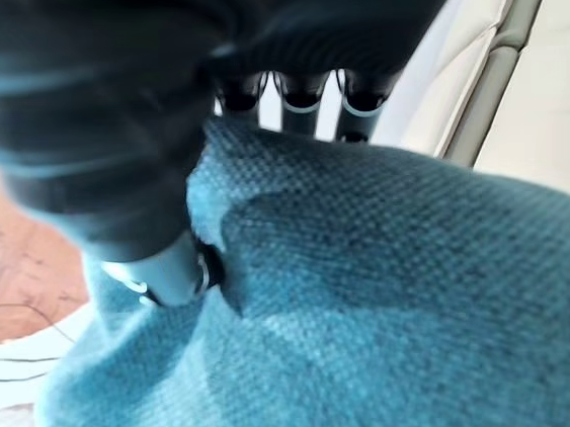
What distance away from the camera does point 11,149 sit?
0.046 metres

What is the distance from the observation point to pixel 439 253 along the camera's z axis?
0.080m

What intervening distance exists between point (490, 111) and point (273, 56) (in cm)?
62.3

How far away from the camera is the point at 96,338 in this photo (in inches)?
4.20

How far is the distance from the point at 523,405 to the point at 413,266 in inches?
1.46

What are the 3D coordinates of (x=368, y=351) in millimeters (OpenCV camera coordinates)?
(20, 34, 78)

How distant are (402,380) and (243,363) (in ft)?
0.135

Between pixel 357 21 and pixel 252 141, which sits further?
pixel 252 141

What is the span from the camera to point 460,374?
0.243ft

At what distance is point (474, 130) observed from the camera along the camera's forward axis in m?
0.564

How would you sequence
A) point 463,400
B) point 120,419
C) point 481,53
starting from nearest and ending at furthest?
point 463,400, point 120,419, point 481,53

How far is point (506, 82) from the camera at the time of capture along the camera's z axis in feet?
1.900

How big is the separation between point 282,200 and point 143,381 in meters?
0.071

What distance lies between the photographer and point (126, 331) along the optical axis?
0.328ft

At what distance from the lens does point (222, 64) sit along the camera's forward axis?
0.222 feet

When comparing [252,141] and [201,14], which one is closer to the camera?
[201,14]

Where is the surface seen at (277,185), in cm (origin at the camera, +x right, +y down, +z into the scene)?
(-0.2, -0.8, 9.1)

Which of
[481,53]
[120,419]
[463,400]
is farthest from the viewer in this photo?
[481,53]

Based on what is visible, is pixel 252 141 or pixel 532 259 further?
pixel 252 141

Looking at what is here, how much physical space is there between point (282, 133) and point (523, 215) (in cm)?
6.8

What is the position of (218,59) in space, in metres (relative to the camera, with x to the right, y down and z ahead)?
(-0.013, -0.030, 0.063)

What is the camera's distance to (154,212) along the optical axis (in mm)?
64

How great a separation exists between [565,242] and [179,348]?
10.9cm
